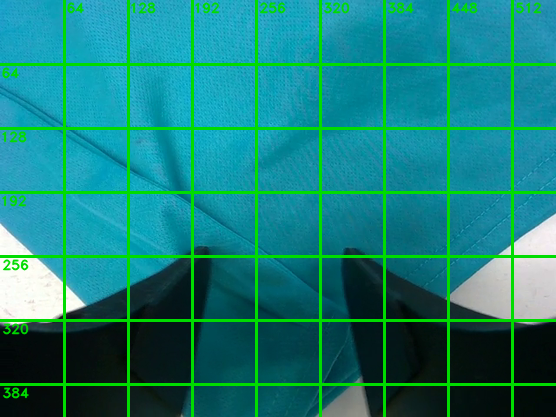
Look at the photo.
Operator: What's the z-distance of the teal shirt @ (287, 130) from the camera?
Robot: 153 mm
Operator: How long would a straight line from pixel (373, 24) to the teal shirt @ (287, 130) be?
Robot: 59 mm
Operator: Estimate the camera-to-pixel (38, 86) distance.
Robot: 168 mm
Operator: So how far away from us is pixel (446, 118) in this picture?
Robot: 153 mm
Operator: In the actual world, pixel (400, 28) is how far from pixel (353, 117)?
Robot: 42 mm
